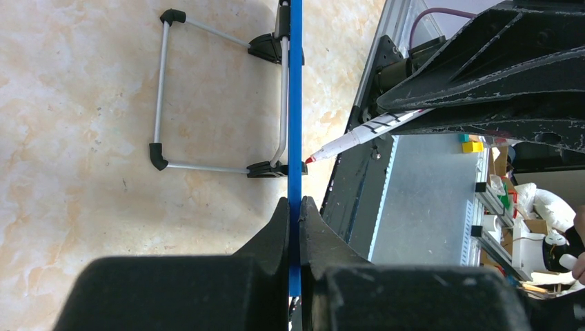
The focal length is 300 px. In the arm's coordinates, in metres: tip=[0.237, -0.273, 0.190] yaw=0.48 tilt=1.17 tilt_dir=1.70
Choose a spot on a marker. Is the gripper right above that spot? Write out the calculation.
Marker: at (386, 122)
Going straight down, the gripper lands at: (179, 210)
Error right in the picture: about 0.044 m
Error up in the picture: about 0.046 m
Picture right, in the arm's axes = (cos(yaw), sin(yaw)) = (cos(0.48), sin(0.48)) = (0.887, 0.462)
Picture up, in the arm's axes = (-sin(yaw), cos(yaw)) = (-0.462, 0.887)
Move = error right * picture right + error up * picture up = 0.044 * (0.887, 0.462) + 0.046 * (-0.462, 0.887) = (0.018, 0.061) m
Target = tip + move = (0.237, -0.273) + (0.018, 0.061) = (0.255, -0.212) m
Length of the move = sqrt(0.018^2 + 0.061^2) = 0.064 m
Lined up (within 0.02 m)? 0.064 >= 0.02, so no
